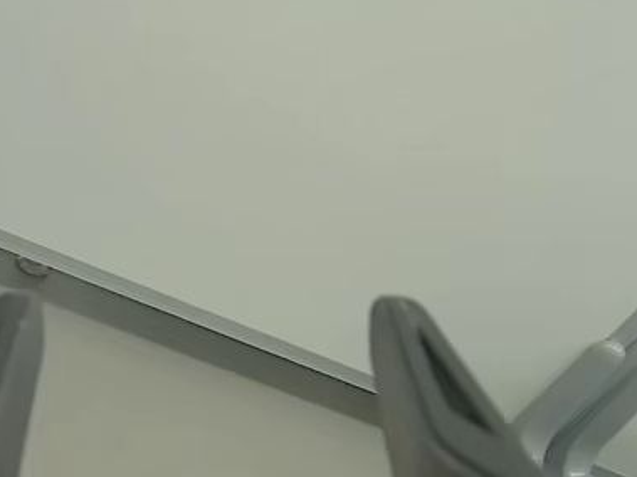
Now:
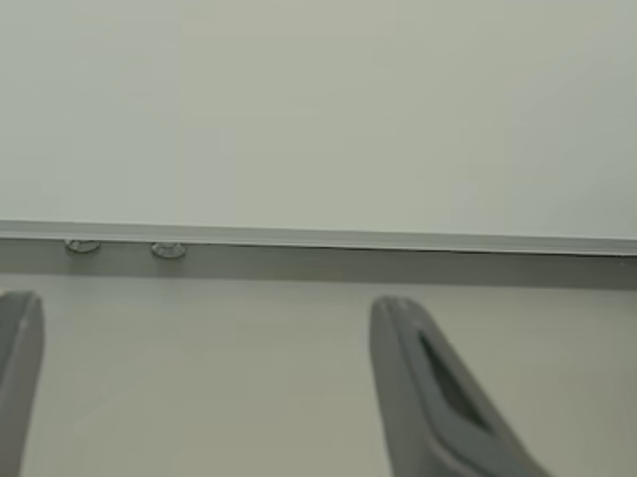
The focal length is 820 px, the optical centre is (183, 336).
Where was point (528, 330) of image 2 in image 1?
[338, 457]
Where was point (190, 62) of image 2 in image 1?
[123, 108]
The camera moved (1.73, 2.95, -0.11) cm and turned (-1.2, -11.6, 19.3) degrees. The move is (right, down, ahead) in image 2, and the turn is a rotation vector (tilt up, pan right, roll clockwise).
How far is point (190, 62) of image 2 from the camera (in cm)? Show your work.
Same point in image 1: (123, 108)
Lens distortion: small
Corrected for the turn = (123, 108) rotated by (1.2, 11.6, -19.3) degrees = (211, 96)
Parallax in y = 96 − 62 = 34 px
Pixels from centre = 96 − 336 = -240 px
Depth = (focal length × move down − pixels from centre × move ahead) ÷ parallax = (820 × 2.95 − (-240) × (-0.11)) ÷ 34 = (2419 − 26.4) ÷ 34 = 2392.6 ÷ 34 = 70.4 cm
